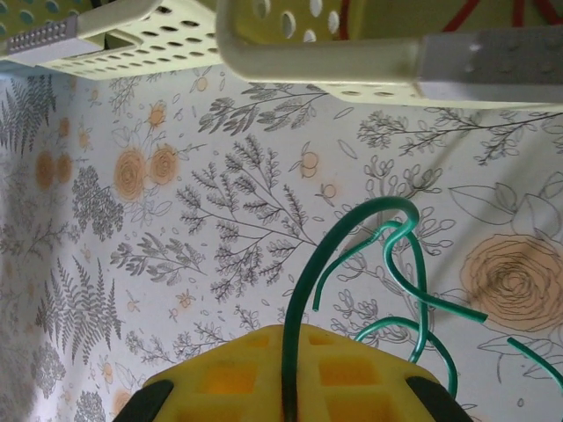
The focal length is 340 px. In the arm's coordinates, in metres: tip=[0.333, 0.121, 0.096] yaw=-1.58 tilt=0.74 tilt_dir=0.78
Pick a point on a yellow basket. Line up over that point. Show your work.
Yellow basket: pixel (153, 35)
Going straight down, the gripper lands at: (382, 291)
Offset right in the picture ≈ -0.093 m
Offset up in the picture ≈ 0.130 m
Picture right, in the arm's axes = (cos(yaw), sin(yaw)) = (cos(-1.58), sin(-1.58)) = (-0.009, -1.000)
Picture up, in the arm's axes = (-sin(yaw), cos(yaw)) = (1.000, -0.009)
Move = offset right × picture right + offset up × picture up = -0.093 × (-0.009, -1.000) + 0.130 × (1.000, -0.009) = (0.131, 0.092) m
Goal = tip + move = (0.333, 0.121) + (0.131, 0.092) = (0.464, 0.213) m
Distance to move = √(0.131² + 0.092²) = 0.160 m
Lined up to begin with (within 0.02 m)? 0.160 ≥ 0.02, so no
